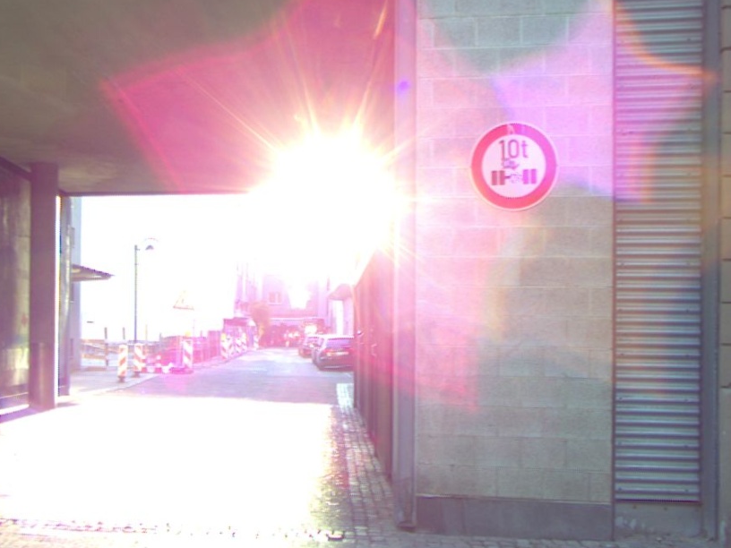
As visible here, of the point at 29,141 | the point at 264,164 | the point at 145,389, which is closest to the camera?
the point at 29,141

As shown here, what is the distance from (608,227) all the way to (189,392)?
1536 cm

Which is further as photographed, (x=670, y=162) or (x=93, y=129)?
(x=93, y=129)

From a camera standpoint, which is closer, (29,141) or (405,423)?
(405,423)

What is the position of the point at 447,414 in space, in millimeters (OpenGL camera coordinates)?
(547, -940, -6326)

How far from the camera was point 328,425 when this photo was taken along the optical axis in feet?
44.5

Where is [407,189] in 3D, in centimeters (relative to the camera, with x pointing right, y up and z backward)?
(27, 57, -644)

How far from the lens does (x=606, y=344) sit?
6379 millimetres

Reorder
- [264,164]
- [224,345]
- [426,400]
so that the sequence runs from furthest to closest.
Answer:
[224,345], [264,164], [426,400]

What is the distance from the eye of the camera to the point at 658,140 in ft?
22.0

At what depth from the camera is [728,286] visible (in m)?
6.42

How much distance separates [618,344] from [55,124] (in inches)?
362

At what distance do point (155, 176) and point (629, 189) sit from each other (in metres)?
12.1

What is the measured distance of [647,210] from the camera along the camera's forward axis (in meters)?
6.62

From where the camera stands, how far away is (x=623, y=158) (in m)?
6.67

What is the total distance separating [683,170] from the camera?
6678 mm

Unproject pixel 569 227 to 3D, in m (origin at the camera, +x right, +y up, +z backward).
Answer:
(1.34, 0.29, -6.41)

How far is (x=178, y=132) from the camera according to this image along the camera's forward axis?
13389 mm

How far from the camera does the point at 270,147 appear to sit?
574 inches

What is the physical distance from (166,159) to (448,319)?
10173 mm

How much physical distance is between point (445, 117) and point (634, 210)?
1.46 meters

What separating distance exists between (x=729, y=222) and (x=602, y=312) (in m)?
0.98

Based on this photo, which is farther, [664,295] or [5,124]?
[5,124]
